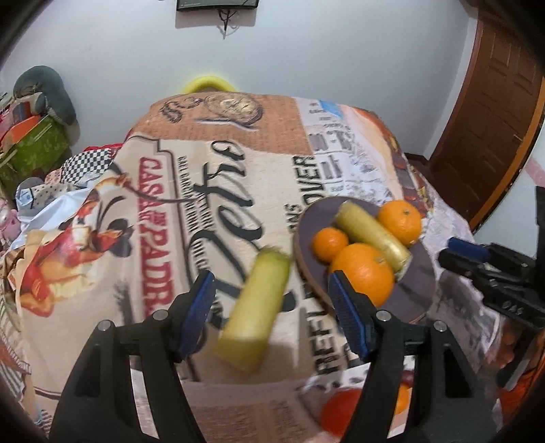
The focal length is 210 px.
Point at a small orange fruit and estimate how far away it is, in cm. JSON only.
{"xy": [330, 240], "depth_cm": 19.9}
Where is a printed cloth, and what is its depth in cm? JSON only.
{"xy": [214, 177], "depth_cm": 27.5}
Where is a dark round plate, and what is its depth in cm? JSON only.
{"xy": [409, 300], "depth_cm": 18.5}
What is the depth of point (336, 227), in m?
0.248
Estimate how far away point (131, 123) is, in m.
0.945
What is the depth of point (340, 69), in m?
1.010
